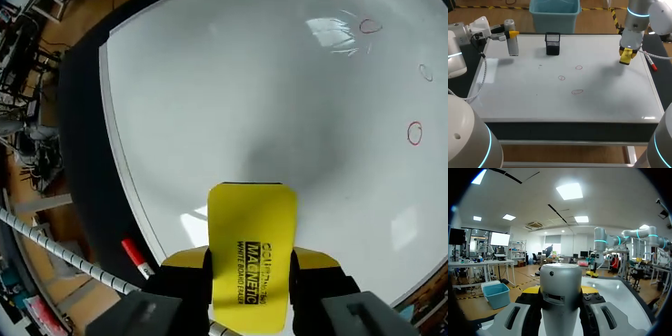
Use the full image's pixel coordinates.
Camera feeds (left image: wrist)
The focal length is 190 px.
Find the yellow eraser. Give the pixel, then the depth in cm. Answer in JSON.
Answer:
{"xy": [251, 227], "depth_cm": 9.2}

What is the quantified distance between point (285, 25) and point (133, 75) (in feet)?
0.63

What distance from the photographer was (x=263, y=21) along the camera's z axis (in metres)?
0.17

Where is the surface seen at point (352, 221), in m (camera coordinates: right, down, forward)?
(0.136, 0.059, 0.167)

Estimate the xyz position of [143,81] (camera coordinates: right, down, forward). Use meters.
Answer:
(-0.100, -0.102, 0.199)

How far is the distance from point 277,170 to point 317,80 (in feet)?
0.34

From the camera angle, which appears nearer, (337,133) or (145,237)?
(337,133)

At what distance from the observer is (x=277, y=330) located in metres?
0.09

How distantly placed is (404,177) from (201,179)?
239 mm

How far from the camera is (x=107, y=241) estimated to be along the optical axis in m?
0.22

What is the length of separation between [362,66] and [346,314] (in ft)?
0.79

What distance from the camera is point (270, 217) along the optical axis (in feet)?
0.30

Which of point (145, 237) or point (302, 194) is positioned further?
point (145, 237)

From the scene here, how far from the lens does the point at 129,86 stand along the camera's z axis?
0.665 feet

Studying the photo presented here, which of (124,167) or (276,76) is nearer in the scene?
(276,76)

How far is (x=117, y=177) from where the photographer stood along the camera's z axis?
0.690ft

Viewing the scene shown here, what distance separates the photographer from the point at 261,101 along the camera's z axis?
178 millimetres

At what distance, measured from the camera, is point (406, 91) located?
145 mm
